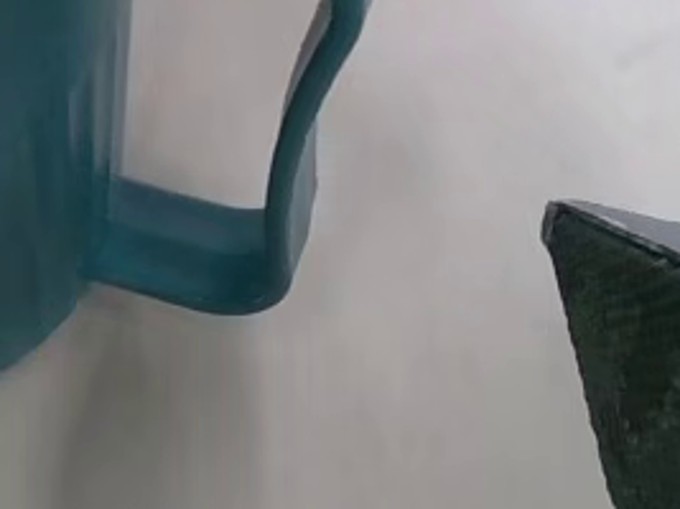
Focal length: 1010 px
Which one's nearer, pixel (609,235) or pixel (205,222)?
pixel (609,235)

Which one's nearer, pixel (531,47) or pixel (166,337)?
pixel (166,337)

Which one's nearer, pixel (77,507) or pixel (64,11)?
pixel (64,11)

